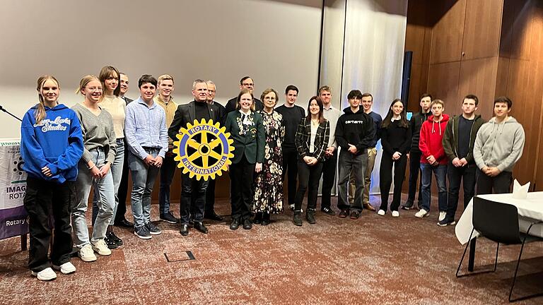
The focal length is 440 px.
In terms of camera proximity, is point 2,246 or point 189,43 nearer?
point 2,246

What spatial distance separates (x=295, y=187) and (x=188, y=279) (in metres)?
2.75

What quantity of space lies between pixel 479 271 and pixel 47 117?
361 cm

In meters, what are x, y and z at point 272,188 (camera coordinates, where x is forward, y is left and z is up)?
(4.79, -0.01, -0.39)

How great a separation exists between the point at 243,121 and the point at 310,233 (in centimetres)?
138

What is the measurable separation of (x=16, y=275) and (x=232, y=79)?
3.90 metres

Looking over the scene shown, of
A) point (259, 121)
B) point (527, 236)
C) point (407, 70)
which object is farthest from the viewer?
point (407, 70)

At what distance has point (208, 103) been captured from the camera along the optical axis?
15.4 ft

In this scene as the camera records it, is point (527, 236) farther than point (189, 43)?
No

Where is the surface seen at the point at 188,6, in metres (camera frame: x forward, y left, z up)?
(5.94, 1.13, 1.99)

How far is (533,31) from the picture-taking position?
23.1 ft

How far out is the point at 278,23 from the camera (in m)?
6.59

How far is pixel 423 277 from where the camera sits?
3.51m

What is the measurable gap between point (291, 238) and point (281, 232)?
0.24 m

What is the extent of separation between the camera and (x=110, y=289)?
9.87ft

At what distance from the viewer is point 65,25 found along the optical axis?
5.28 m

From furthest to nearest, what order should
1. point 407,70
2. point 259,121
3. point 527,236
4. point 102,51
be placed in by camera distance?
point 407,70 > point 102,51 > point 259,121 > point 527,236

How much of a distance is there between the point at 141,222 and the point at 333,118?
8.74ft

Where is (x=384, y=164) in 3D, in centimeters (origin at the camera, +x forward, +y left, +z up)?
(564, -146, -16)

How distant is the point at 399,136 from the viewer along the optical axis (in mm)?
5621

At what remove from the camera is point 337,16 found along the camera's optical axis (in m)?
6.72

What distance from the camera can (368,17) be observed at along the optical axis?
6738mm

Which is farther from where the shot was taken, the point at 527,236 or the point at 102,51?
the point at 102,51
